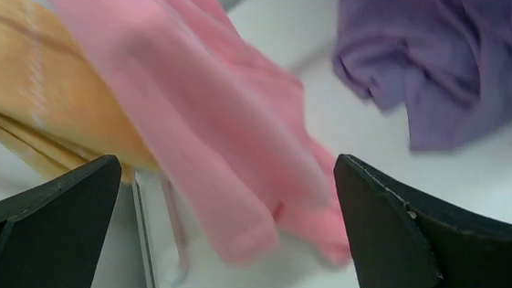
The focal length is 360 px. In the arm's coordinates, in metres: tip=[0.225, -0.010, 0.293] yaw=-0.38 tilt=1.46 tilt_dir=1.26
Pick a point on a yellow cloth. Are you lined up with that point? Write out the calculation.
Yellow cloth: pixel (22, 70)
Spot straight below the gripper: (368, 271)
Gap right in the picture ≈ -0.207 m
Gap up in the picture ≈ 0.134 m
Picture right, in the arm's axes = (cos(yaw), sin(yaw)) = (cos(-0.38), sin(-0.38)) = (0.929, -0.371)
Picture up, in the arm's axes = (-sin(yaw), cos(yaw)) = (0.371, 0.929)
Move = gap right × picture right + gap up × picture up = -0.207 × (0.929, -0.371) + 0.134 × (0.371, 0.929) = (-0.143, 0.201) m
Target = tip + move = (0.225, -0.010) + (-0.143, 0.201) = (0.082, 0.191) m
Length of the move = √((-0.143)² + 0.201²) = 0.247 m
Lined up (within 0.02 m)? 0.247 ≥ 0.02, so no
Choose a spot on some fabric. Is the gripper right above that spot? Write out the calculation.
Fabric: pixel (433, 27)
Spot straight below the gripper: (368, 271)
Gap right in the picture ≈ 0.135 m
Gap up in the picture ≈ 0.270 m
Picture right, in the arm's axes = (cos(yaw), sin(yaw)) = (cos(-0.38), sin(-0.38)) = (0.929, -0.371)
Picture up, in the arm's axes = (-sin(yaw), cos(yaw)) = (0.371, 0.929)
Move = gap right × picture right + gap up × picture up = 0.135 × (0.929, -0.371) + 0.270 × (0.371, 0.929) = (0.226, 0.201) m
Target = tip + move = (0.225, -0.010) + (0.226, 0.201) = (0.451, 0.191) m
Length of the move = √(0.226² + 0.201²) = 0.302 m
Lined up (within 0.02 m)? 0.302 ≥ 0.02, so no
